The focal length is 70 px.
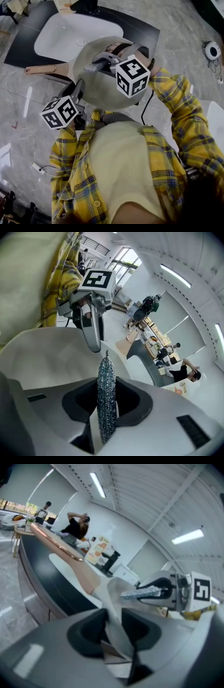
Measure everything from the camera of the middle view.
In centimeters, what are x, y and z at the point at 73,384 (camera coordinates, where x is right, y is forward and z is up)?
(-4.5, 6.5, -4.9)

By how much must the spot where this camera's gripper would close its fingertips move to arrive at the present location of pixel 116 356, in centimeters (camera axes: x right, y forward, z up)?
(2.3, 6.9, 2.0)

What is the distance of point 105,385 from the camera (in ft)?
0.25

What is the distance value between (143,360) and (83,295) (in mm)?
488

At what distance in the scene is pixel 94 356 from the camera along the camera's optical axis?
17.7 cm

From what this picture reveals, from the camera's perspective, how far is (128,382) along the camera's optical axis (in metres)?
0.08

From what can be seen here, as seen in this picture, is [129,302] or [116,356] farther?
[129,302]

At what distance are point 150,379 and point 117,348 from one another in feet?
1.30

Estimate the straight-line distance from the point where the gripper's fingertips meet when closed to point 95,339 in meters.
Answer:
0.07

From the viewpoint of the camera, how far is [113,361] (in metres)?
0.18

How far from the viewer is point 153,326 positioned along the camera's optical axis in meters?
3.06

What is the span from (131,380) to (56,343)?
0.580 ft

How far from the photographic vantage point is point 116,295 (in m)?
3.67

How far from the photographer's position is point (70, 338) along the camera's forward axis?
14.7cm

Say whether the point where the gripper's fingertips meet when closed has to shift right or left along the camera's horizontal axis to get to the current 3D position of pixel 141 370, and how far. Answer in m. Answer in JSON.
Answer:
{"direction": "right", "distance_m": 0.196}

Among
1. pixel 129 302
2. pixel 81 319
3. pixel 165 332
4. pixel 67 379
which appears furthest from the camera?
pixel 129 302

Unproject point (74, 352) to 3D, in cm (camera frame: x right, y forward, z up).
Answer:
(-10.3, 16.4, -2.2)

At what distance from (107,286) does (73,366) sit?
0.694ft

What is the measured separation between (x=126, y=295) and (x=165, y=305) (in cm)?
220.1

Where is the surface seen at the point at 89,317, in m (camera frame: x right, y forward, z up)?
(-0.046, 0.125, 0.055)

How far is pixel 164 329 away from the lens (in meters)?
2.73

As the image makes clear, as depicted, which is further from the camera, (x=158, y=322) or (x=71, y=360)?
(x=158, y=322)

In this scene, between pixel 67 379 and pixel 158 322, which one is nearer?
pixel 67 379

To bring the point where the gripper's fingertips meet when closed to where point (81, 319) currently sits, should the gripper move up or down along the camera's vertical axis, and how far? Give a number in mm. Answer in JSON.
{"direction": "up", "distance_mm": 104}

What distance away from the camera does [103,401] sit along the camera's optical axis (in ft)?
0.21

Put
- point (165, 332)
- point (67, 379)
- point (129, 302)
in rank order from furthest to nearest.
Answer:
point (129, 302), point (165, 332), point (67, 379)

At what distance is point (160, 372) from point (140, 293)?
3835 millimetres
